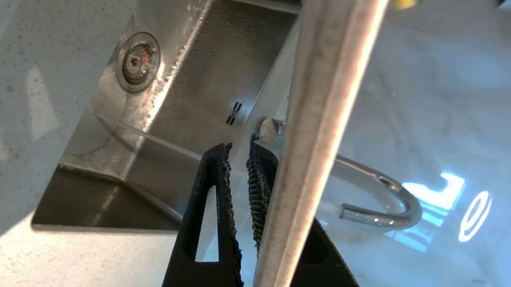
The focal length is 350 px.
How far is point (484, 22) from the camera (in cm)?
68.0
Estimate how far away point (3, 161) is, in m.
0.269
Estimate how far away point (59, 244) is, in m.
0.361
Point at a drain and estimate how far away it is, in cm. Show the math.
Location: (140, 52)
Endpoints: (128, 91), (147, 33)
Span in pixels = √((147 - 128)² + (91 - 33)²) = 61 px
Real span ≈ 11.4 cm
Depth = focal length × real span / span in pixels = 350 × 11.4 / 61 = 65.4 cm
